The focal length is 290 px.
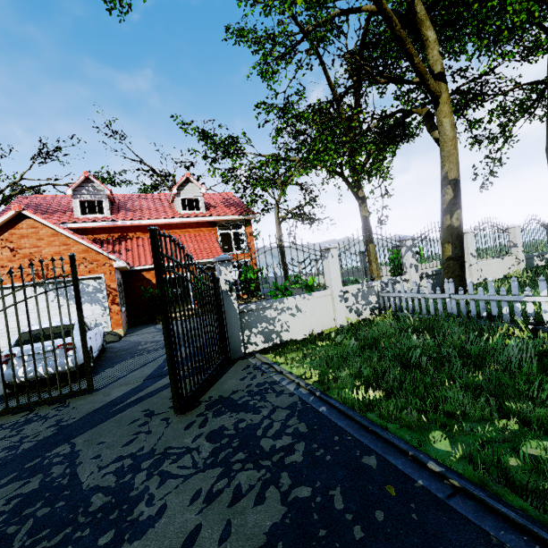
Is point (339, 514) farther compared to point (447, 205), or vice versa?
point (447, 205)

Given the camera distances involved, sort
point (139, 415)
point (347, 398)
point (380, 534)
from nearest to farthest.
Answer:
point (380, 534)
point (347, 398)
point (139, 415)

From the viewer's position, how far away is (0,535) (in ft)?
8.73

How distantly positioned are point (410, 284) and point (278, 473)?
28.1 feet

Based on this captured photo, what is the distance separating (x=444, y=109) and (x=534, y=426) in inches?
393

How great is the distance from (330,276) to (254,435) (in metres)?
5.60

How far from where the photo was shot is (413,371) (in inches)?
184

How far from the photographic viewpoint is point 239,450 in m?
3.43

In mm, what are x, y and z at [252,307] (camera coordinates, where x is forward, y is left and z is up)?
(7582, 567, -868)

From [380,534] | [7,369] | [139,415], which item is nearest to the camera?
[380,534]

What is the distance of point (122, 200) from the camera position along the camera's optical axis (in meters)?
21.1

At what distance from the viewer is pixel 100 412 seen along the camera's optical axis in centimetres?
505

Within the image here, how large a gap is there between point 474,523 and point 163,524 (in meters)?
2.52

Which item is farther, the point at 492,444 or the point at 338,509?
the point at 492,444

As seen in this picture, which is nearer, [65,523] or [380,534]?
[380,534]

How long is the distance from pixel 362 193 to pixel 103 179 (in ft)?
94.7

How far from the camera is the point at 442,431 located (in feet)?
10.7

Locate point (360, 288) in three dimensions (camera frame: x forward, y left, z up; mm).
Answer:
(9055, -2749, -445)

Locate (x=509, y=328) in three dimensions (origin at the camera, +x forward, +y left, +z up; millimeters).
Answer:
(5987, -4941, -1141)

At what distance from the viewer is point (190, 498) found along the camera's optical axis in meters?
2.78

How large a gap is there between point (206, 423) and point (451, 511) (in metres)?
3.06

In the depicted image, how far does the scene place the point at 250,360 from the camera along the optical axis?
6.92m

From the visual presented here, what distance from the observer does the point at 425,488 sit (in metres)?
2.54
